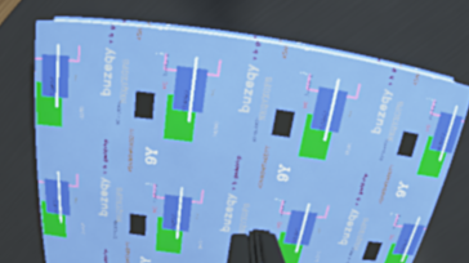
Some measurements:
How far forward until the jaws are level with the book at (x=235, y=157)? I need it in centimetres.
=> ~7.7 centimetres
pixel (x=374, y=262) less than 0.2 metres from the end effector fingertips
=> yes
